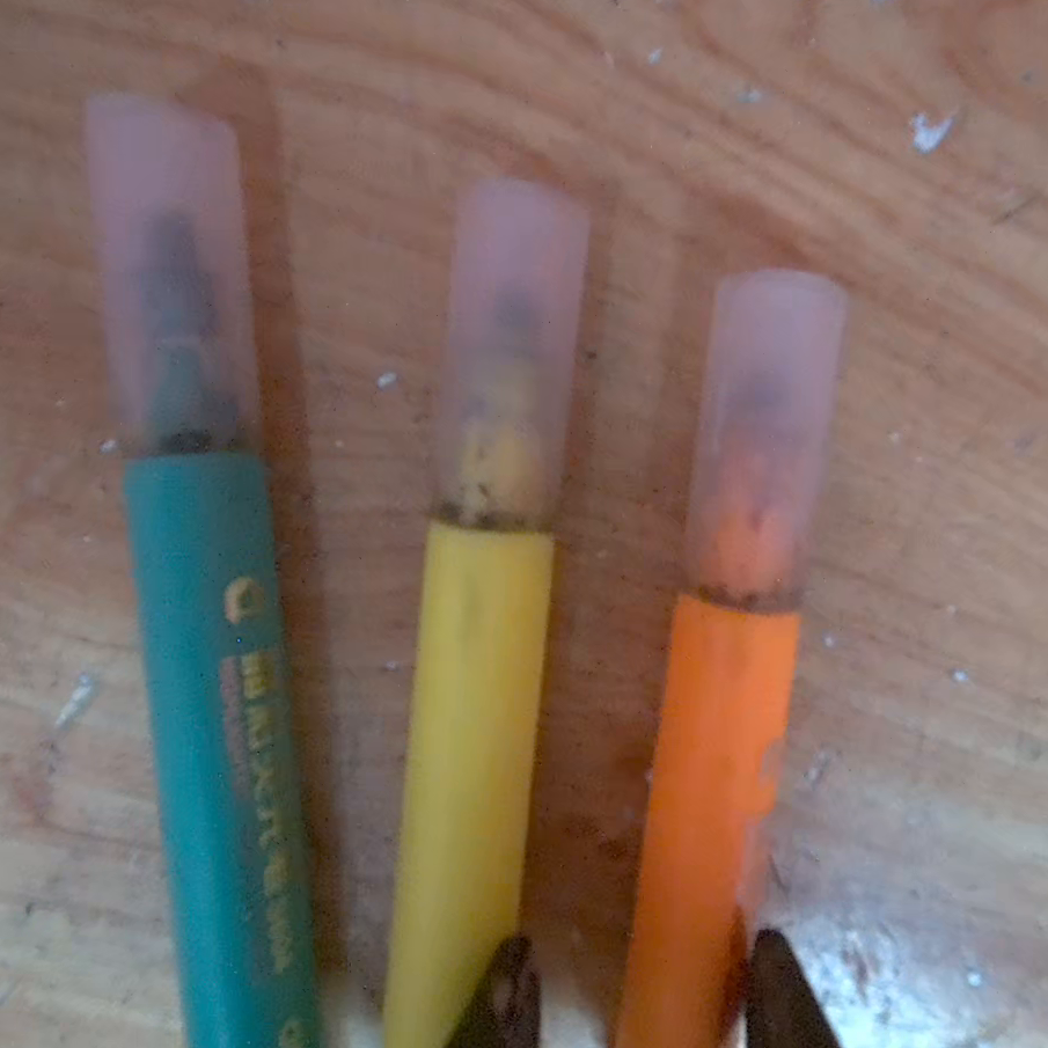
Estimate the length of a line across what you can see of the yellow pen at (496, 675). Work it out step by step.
True span ≈ 1.5 cm
Endpoints: (414, 668), (541, 680)
Span in pixels = √((541 - 414)² + (680 - 668)²) = 128 px
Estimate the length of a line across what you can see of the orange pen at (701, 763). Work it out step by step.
True span ≈ 1.5 cm
Endpoints: (656, 757), (777, 774)
Span in pixels = √((777 - 656)² + (774 - 757)²) = 122 px
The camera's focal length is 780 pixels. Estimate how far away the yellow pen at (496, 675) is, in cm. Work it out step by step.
Depth = focal length · true span / span in pixels = 780 · 1.5 / 128 = 9.1 cm
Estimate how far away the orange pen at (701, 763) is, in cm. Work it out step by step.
Depth = focal length · true span / span in pixels = 780 · 1.5 / 122 = 9.6 cm
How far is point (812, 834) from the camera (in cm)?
10.6
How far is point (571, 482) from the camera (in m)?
0.101
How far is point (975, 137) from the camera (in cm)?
9.9
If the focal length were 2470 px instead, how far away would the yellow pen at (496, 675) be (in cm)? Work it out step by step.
Depth = focal length · true span / span in pixels = 2470 · 1.5 / 128 = 28.9 cm
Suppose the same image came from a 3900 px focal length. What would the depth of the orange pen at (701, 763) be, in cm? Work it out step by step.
Depth = focal length · true span / span in pixels = 3900 · 1.5 / 122 = 48.0 cm
